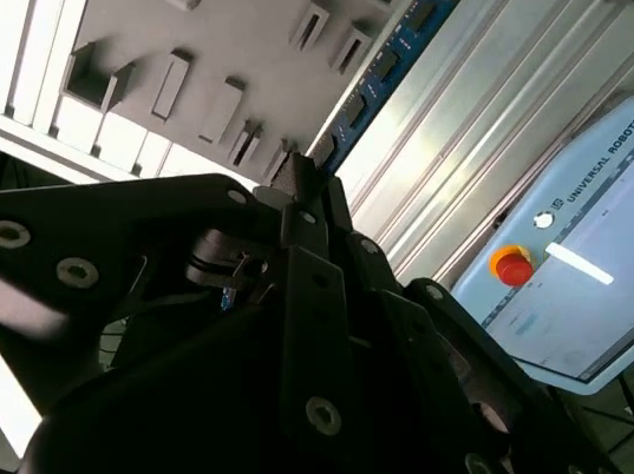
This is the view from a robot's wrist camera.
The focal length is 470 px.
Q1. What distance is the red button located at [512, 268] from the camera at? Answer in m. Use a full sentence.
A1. The distance from the camera to the red button located at [512, 268] is 0.411 metres.

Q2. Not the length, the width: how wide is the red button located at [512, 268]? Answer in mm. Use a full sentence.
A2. To fit around the red button located at [512, 268], the fingers should spread 29 millimetres.

